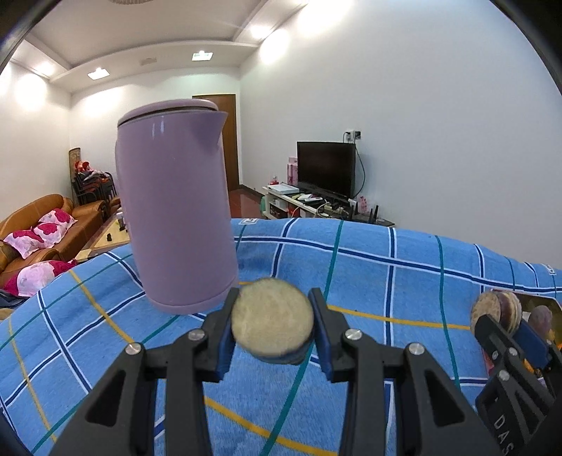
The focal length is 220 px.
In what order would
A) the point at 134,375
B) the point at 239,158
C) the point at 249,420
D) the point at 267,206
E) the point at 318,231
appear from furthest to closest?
1. the point at 239,158
2. the point at 267,206
3. the point at 318,231
4. the point at 249,420
5. the point at 134,375

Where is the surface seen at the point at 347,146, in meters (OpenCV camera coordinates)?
(0.563, -0.727, 1.496)

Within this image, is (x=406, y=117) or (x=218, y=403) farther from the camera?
(x=406, y=117)

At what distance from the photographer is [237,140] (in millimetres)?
4006

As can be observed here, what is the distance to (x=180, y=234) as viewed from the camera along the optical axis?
0.654ft

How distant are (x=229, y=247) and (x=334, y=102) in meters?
1.969

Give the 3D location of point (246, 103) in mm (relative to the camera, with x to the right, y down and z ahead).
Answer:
(-528, -2551, 3412)

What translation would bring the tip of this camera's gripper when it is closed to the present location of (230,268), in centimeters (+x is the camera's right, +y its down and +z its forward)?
(-5.5, 0.1, 13.3)

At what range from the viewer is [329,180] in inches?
69.88

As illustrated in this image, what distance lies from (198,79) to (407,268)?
4.653m

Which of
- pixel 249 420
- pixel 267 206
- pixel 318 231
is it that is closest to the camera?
pixel 249 420

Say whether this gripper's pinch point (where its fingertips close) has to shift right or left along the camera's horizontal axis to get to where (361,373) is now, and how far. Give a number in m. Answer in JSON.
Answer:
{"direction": "right", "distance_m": 0.028}

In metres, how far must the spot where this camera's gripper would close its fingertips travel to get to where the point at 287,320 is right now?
0.045

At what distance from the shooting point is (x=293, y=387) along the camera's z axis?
0.477 feet

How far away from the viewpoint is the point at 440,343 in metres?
0.161

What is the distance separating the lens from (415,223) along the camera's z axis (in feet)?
4.072

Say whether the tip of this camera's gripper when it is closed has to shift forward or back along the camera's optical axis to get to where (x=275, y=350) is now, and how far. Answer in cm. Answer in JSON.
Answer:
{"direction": "back", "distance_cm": 5.3}

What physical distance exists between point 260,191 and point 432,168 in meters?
2.828

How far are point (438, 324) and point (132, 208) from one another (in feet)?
1.187

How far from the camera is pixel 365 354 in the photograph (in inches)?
2.48

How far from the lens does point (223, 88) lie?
346.1 centimetres

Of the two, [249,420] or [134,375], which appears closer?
[134,375]

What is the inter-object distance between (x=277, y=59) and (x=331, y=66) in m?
1.221

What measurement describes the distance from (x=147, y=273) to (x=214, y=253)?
8.4 centimetres

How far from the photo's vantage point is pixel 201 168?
0.192m

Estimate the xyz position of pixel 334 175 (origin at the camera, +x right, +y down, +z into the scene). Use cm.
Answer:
(50.4, -54.6, 171.0)

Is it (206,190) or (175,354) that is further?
(206,190)
